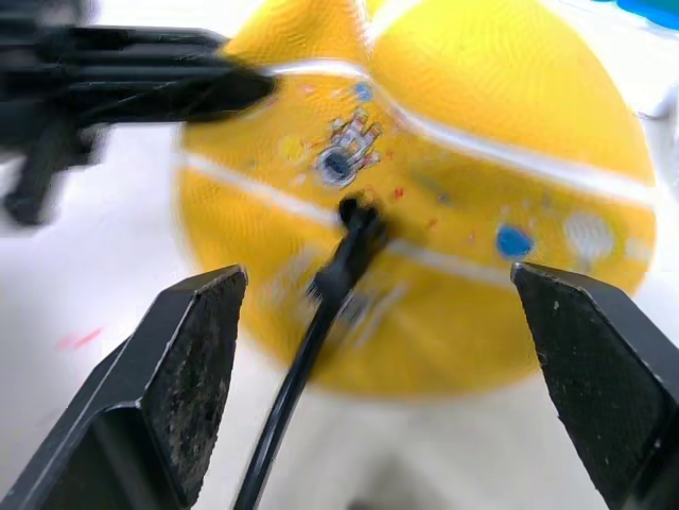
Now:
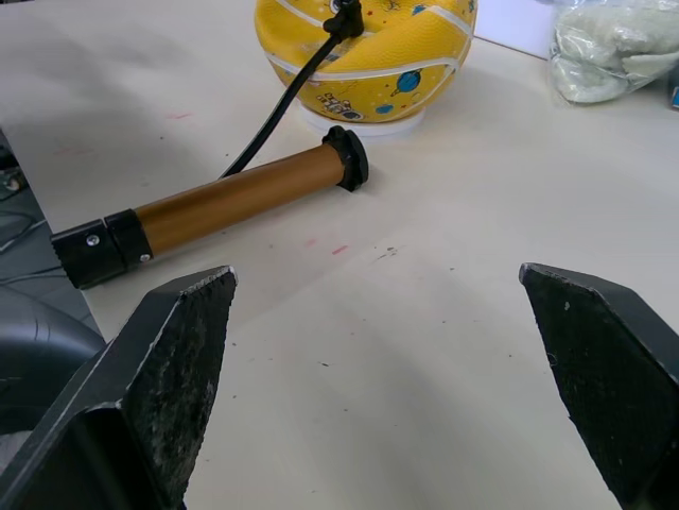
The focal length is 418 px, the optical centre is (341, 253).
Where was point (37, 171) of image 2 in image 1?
out of view
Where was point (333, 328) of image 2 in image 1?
out of view
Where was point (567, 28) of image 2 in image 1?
out of view
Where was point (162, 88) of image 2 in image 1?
[59, 248]
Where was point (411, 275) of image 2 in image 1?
out of view
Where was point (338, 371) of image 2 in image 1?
out of view
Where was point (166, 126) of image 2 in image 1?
[62, 368]
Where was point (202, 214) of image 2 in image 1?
out of view
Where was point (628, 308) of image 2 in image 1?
on the gripper
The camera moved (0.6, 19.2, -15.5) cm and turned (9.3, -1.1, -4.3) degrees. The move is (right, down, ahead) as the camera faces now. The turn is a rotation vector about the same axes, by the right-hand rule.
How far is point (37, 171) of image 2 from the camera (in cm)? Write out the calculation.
Match in image 1: out of view, so can't triangulate
Depth by eye ≈ 31.4 cm
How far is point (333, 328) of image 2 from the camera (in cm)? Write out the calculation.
Match in image 1: out of view, so can't triangulate
Depth by eye ≈ 21.2 cm
